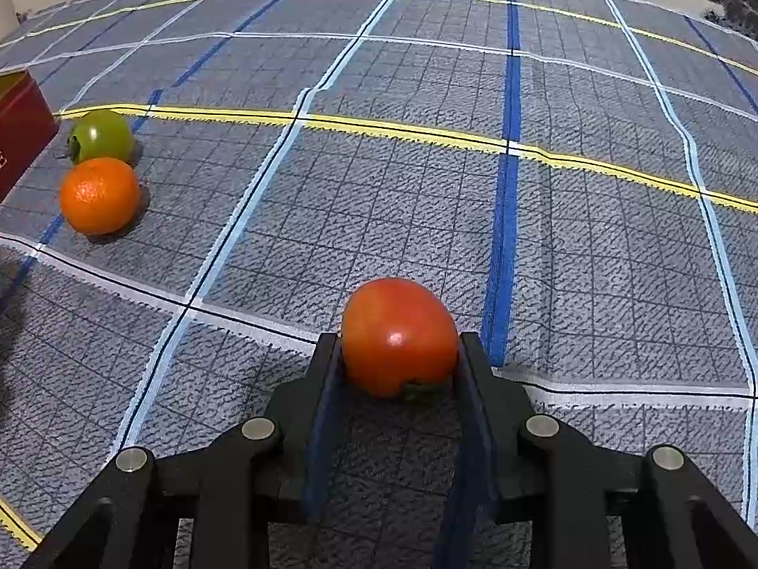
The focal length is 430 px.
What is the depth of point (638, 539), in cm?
5.3
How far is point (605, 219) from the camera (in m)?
0.161
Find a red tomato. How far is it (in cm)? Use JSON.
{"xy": [399, 335], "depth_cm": 10.3}
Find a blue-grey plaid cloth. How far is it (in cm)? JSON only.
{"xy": [539, 197], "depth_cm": 16.9}
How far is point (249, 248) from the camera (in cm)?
15.6
